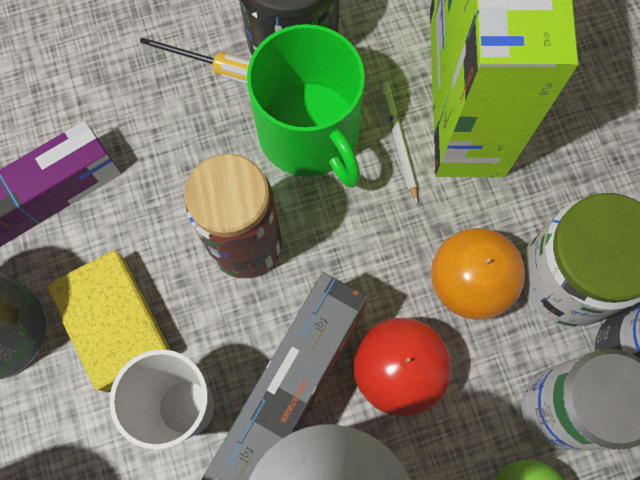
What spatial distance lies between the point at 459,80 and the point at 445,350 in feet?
0.664

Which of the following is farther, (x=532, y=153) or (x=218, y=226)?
(x=532, y=153)

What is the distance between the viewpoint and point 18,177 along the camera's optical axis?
62.1 centimetres

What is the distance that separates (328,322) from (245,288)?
11.7 centimetres

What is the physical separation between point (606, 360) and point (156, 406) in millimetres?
342

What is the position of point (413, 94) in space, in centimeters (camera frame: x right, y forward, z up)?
(8.6, 69.2, 13.4)

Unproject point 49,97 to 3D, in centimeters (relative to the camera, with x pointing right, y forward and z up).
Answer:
(-24.9, 69.4, 13.1)

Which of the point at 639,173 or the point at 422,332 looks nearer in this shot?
the point at 422,332

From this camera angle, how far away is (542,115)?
1.791 ft

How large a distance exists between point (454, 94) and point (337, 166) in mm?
123

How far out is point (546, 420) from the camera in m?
0.549

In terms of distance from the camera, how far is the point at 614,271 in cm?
53.9

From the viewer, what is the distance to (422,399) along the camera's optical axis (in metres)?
0.560

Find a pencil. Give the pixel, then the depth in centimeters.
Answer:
[399,139], 67.1 centimeters

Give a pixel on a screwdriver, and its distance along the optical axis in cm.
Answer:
(220,62), 67.9 cm

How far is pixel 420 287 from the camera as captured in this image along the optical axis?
0.643m

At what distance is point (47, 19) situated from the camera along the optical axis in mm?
716

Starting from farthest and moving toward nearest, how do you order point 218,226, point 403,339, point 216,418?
point 216,418
point 403,339
point 218,226

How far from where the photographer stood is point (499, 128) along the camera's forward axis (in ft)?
1.865
